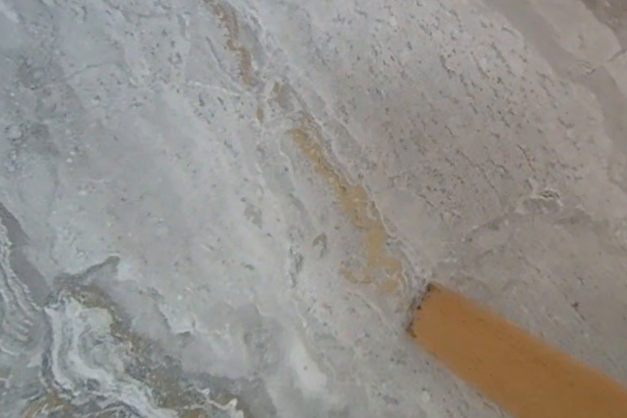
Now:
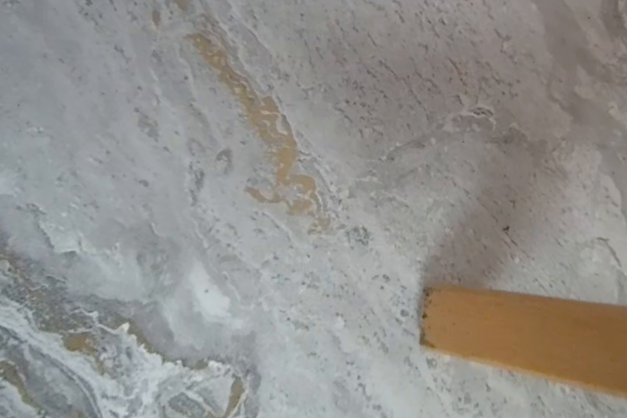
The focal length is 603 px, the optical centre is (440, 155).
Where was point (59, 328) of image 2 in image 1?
[175, 405]
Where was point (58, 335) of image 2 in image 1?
[174, 412]
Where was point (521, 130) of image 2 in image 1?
[586, 211]
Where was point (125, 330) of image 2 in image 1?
[234, 406]
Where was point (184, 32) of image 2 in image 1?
[285, 128]
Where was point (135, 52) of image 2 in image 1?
[242, 147]
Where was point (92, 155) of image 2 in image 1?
[205, 242]
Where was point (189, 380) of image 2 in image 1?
out of view
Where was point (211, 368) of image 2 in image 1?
out of view
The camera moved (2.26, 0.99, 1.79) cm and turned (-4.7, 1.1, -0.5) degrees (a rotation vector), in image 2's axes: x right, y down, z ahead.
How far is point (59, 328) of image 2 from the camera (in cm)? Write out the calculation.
In image 1: (175, 405)
Lens distortion: small, but non-square pixels can throw off triangulation
Depth ≈ 17.0 cm
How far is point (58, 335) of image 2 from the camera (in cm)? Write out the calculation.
In image 1: (174, 412)
Lens distortion: small, but non-square pixels can throw off triangulation
Depth ≈ 17.0 cm
